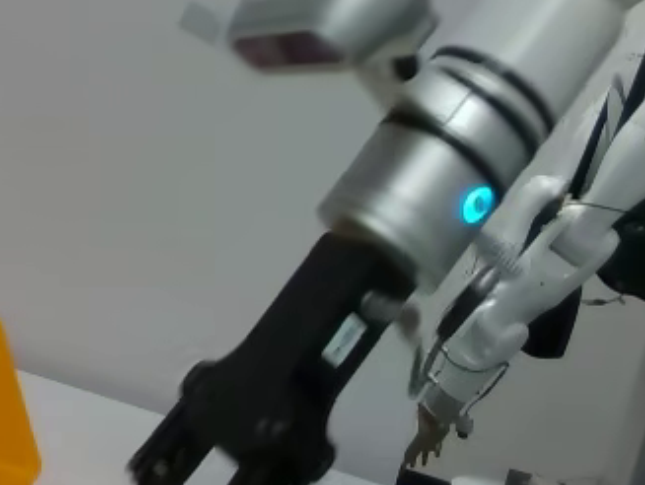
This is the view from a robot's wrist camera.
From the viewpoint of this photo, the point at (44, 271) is 82 centimeters away.
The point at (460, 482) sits 236 centimeters from the camera.
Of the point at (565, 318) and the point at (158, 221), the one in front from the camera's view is the point at (158, 221).
